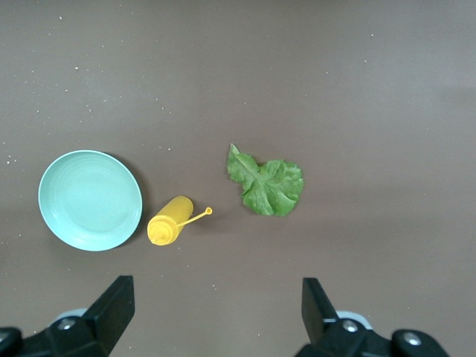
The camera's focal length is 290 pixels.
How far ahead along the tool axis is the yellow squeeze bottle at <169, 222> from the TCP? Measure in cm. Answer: Roughly 26.0 centimetres ahead of the tips.
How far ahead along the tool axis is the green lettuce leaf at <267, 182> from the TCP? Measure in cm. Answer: Roughly 39.2 centimetres ahead of the tips.
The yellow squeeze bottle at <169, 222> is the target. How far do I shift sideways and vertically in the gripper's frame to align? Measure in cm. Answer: Shift 9.0 centimetres left and 3.4 centimetres down.
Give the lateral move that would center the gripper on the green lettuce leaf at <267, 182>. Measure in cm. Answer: About 6.7 centimetres right.
